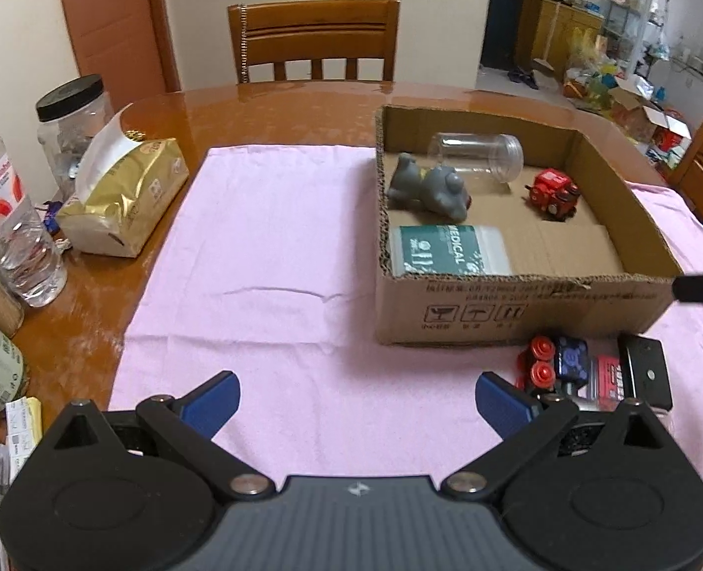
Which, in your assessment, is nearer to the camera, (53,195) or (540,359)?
(540,359)

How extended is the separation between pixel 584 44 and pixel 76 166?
13.260ft

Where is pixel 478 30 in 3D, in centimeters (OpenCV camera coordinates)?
(70.3, -142.6, 161.2)

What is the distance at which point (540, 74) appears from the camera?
289.8 cm

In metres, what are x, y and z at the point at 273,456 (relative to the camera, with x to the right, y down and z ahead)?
(-0.049, 0.106, 0.209)

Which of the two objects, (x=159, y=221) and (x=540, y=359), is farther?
(x=159, y=221)

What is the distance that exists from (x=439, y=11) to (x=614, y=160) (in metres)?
1.67

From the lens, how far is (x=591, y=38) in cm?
247.8

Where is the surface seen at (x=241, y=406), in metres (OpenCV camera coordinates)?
(-0.073, 0.080, 0.229)

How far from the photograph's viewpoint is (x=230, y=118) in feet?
1.61

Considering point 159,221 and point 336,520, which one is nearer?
point 336,520

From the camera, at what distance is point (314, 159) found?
40.6 centimetres

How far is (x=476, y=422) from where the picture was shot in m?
0.22

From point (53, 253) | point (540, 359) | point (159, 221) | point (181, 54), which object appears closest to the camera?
point (540, 359)

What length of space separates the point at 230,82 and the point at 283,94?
69.61 inches

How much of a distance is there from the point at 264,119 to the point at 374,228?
278mm

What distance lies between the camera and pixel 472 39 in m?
1.66

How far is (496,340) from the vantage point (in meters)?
0.25

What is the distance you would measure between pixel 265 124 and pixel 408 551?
1.704 ft

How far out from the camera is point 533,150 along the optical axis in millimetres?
386

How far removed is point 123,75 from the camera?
1336mm

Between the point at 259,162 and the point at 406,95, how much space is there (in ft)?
0.95

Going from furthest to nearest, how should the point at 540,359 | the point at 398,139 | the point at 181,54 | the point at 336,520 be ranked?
the point at 181,54 → the point at 398,139 → the point at 540,359 → the point at 336,520
